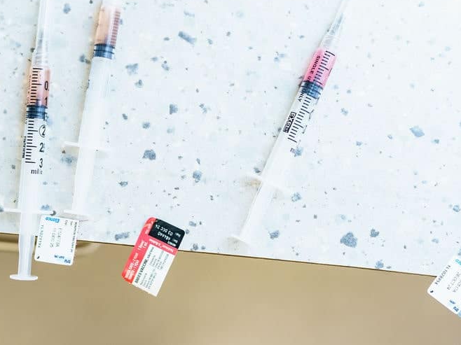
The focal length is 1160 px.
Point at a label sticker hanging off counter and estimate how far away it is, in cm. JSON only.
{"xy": [152, 255], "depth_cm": 61.5}
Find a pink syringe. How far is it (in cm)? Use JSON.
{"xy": [298, 114], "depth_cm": 62.0}
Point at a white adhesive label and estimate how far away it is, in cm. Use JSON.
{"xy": [457, 285], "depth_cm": 61.6}
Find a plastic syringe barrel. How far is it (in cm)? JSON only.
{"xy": [36, 134], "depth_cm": 61.8}
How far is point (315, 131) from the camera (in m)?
0.62
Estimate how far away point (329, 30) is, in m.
0.62
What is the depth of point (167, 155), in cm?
61.9
